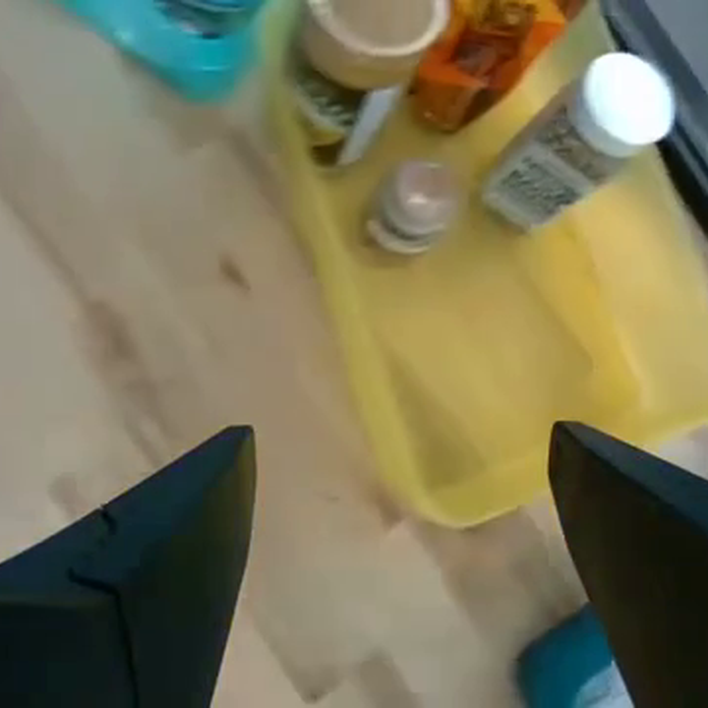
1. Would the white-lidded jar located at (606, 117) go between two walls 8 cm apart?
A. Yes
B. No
A.
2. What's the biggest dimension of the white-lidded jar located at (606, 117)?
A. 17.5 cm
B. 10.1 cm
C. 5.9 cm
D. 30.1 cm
B.
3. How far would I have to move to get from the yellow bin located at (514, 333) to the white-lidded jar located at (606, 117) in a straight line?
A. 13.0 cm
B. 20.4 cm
A.
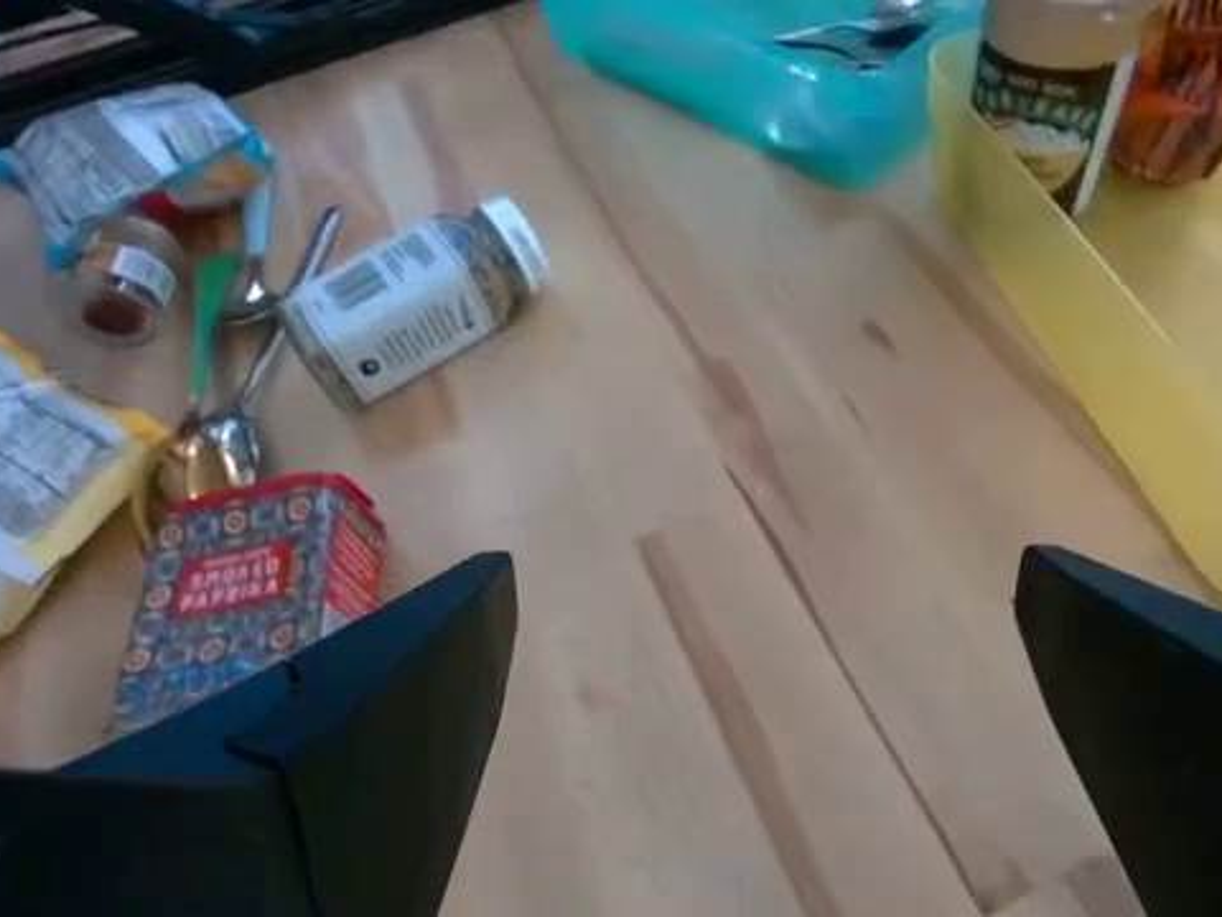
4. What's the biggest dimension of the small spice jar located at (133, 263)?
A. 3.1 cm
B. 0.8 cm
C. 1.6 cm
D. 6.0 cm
D.
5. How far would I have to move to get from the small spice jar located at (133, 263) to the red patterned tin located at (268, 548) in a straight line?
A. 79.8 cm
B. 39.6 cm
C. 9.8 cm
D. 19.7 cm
D.
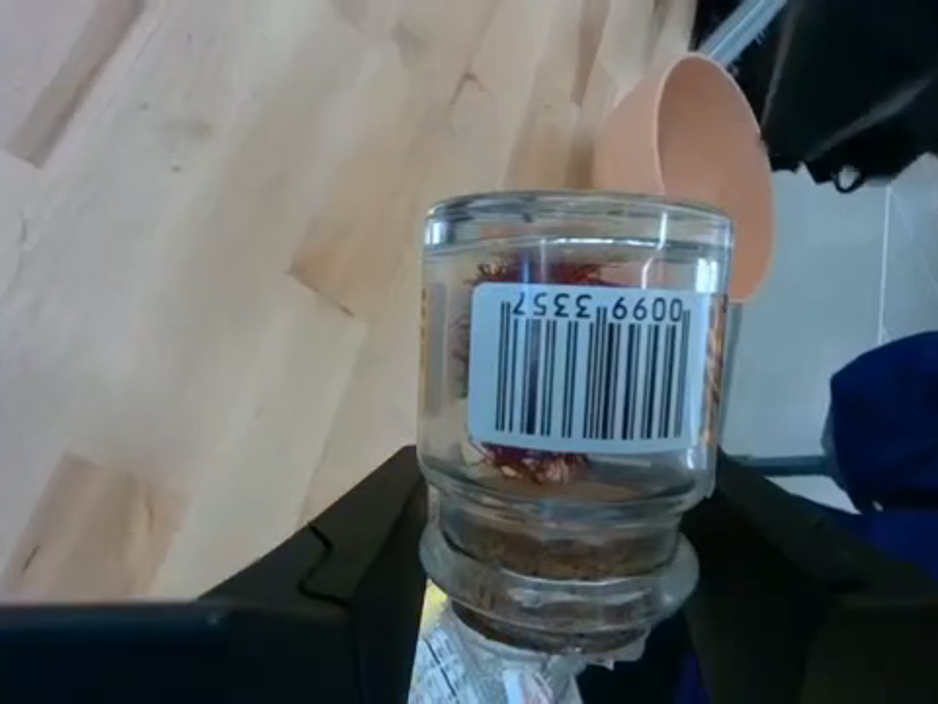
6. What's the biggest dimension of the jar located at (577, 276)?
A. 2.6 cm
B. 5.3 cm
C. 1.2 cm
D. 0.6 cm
B.
